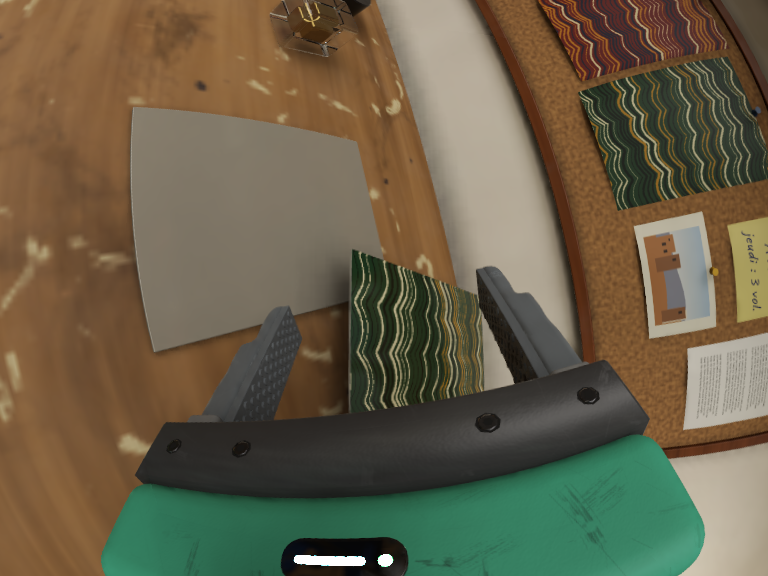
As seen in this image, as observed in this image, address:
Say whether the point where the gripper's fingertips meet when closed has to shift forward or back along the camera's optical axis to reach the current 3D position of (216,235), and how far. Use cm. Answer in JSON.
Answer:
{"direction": "forward", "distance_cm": 3.2}

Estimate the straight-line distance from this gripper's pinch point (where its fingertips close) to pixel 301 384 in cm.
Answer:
10.6

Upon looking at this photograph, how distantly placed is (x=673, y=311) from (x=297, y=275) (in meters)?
0.388

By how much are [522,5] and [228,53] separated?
0.379 metres

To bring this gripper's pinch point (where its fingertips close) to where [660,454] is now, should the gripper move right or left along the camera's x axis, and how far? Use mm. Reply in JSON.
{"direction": "right", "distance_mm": 45}

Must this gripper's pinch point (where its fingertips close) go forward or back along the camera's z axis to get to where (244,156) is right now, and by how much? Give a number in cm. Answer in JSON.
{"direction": "forward", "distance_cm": 5.3}

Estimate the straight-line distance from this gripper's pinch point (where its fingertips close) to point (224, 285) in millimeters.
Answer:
102

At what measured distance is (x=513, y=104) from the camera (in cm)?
36.0

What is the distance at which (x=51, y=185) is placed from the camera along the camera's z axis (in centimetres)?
10.6

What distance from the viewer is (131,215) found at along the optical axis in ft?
0.475

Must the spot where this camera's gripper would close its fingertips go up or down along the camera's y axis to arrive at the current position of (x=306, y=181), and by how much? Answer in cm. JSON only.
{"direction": "up", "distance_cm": 9.2}

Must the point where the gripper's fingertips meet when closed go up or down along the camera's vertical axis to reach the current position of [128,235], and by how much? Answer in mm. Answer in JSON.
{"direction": "up", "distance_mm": 37}

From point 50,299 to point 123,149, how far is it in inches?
3.74

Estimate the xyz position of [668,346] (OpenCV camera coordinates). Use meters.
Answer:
(0.328, 0.068, 0.280)

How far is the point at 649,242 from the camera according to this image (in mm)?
281

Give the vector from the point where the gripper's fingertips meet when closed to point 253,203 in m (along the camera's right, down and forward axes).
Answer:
(-0.088, -0.065, 0.055)

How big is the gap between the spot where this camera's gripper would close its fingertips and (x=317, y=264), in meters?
0.108

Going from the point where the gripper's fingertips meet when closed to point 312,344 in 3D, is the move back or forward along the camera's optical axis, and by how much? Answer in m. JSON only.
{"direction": "forward", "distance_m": 0.080}

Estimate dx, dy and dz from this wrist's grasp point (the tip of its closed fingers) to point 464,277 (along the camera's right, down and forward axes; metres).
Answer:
(0.111, -0.023, 0.295)

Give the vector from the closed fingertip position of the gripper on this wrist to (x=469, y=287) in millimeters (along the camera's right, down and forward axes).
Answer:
(117, -9, 293)
